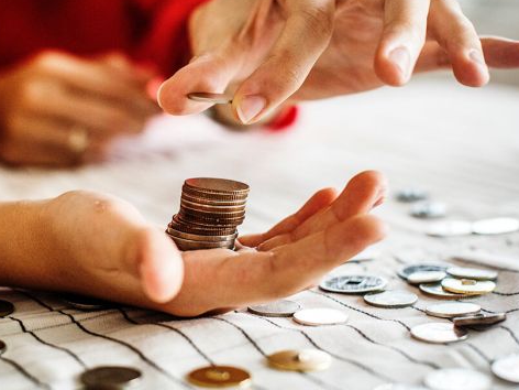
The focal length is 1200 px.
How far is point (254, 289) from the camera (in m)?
0.437
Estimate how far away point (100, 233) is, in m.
0.445
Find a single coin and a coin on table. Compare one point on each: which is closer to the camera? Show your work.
Single coin: at (353, 283), depth ≈ 51.1 cm
Coin on table: at (219, 377), depth ≈ 41.2 cm
Depths: 41.2 < 51.1
Closer to the camera: coin on table
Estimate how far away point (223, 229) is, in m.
0.473
